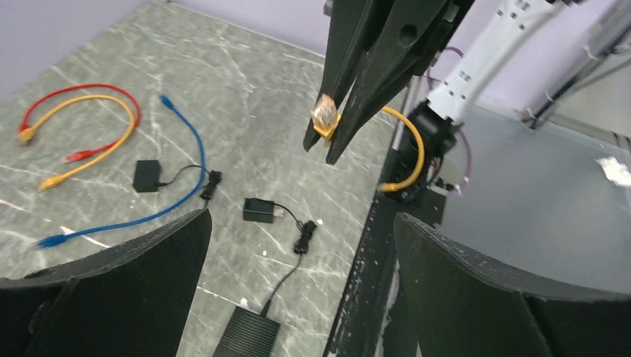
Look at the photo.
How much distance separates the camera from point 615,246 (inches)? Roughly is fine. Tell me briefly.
Looks like 24 inches.

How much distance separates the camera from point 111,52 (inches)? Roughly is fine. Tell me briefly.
Looks like 28 inches.

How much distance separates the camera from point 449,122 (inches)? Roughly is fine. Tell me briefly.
Looks like 20 inches.

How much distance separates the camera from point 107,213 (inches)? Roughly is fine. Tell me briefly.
Looks like 20 inches.

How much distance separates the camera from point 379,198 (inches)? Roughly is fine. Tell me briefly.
Looks like 23 inches.

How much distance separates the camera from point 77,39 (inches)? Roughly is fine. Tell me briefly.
Looks like 27 inches.

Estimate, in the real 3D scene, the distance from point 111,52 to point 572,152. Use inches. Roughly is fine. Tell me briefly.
They're about 42 inches apart.

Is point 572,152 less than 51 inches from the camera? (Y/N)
Y

